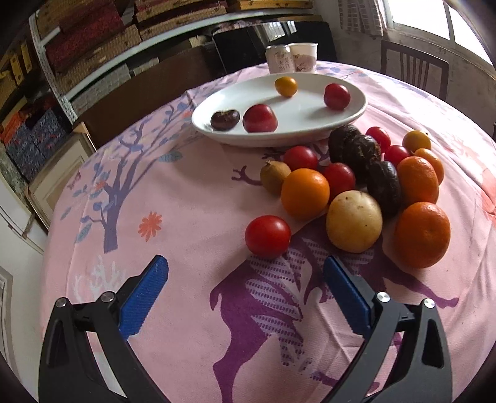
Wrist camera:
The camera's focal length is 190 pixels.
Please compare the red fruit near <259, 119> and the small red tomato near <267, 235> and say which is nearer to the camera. the small red tomato
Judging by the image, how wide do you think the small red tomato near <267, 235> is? 3.0 centimeters
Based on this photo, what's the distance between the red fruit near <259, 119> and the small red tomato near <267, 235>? 13.3 centimeters
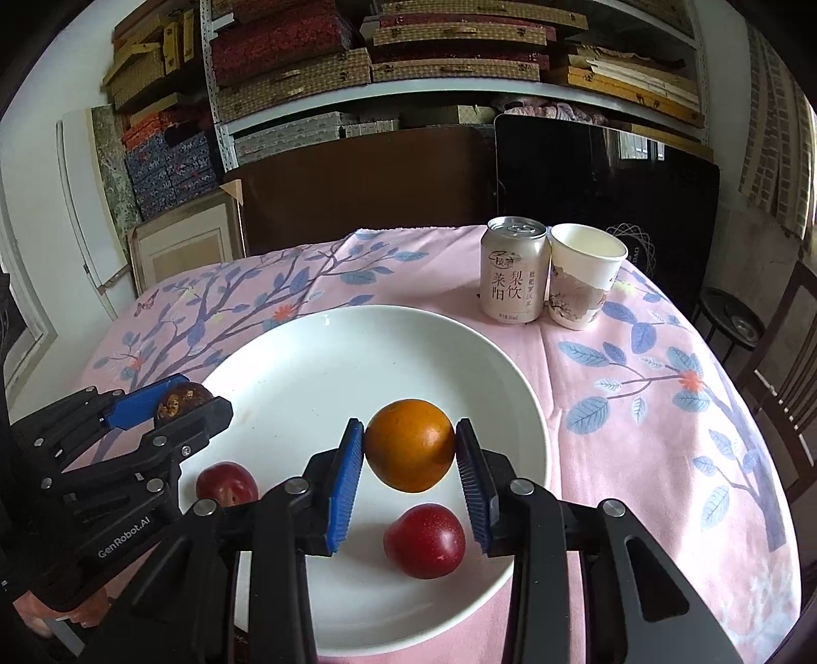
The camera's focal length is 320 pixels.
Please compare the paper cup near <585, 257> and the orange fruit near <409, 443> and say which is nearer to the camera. the orange fruit
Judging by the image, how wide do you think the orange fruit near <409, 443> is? 3.5 centimeters
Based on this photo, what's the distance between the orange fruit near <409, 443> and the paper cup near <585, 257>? 20.6 centimeters
